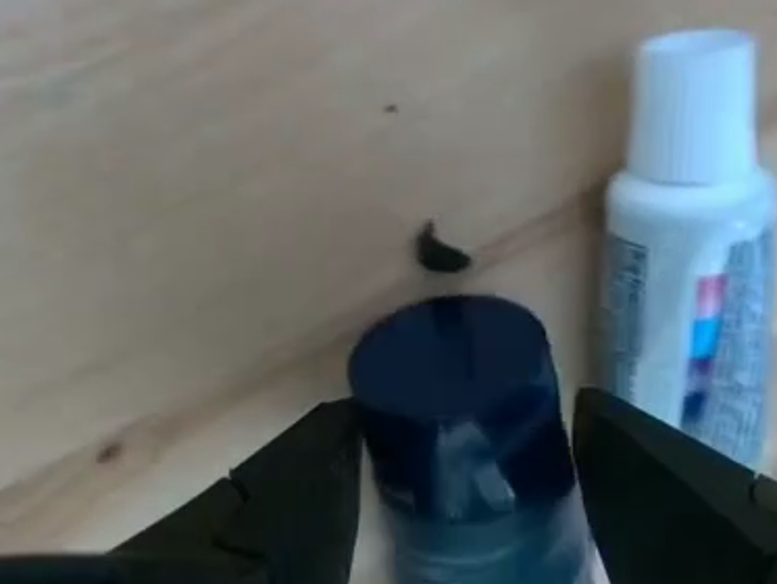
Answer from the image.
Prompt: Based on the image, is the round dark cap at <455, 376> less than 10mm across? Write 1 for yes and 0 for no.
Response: 0

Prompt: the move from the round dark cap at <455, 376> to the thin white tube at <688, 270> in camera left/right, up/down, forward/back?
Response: 35mm right; 15mm up; 4mm forward

